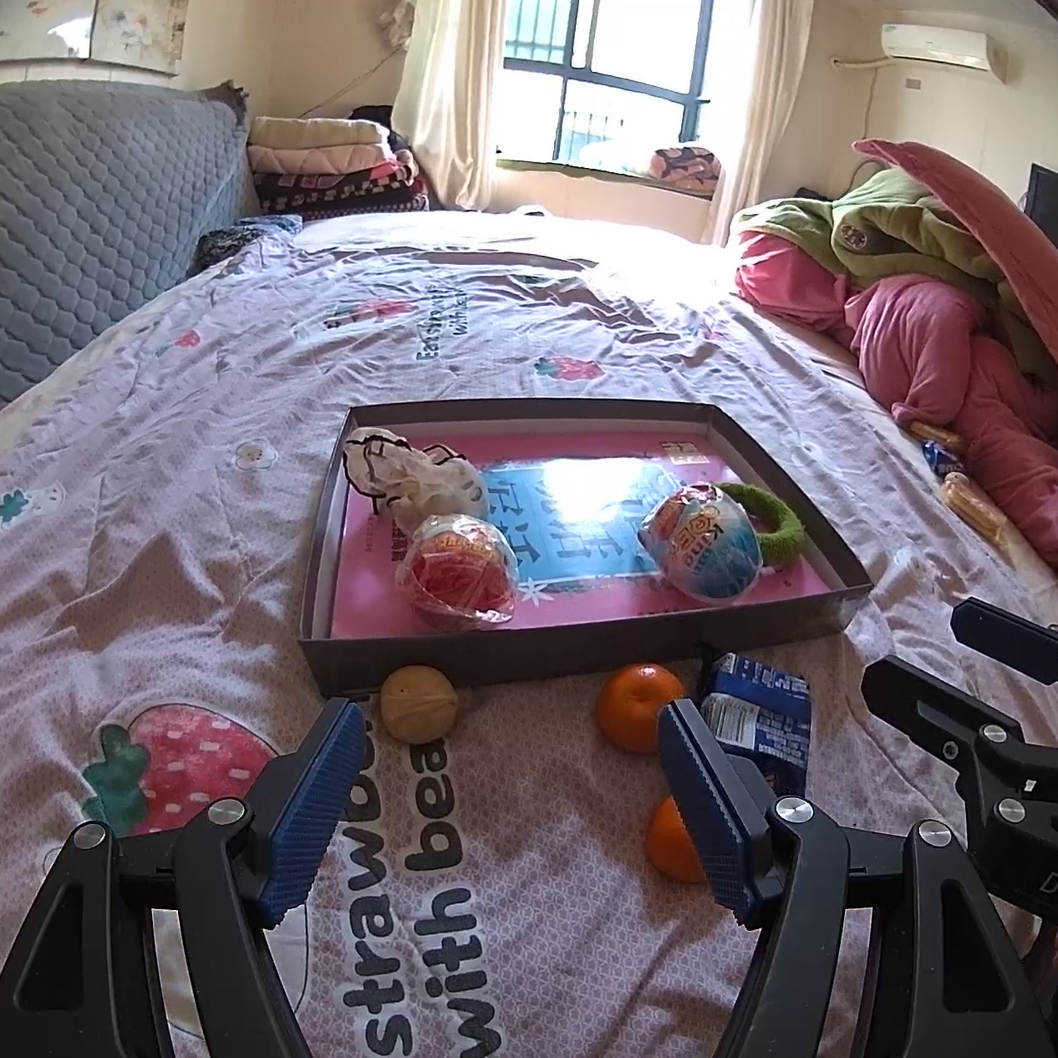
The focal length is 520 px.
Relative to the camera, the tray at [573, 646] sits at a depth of 223 mm.
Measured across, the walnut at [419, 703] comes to 35 mm.
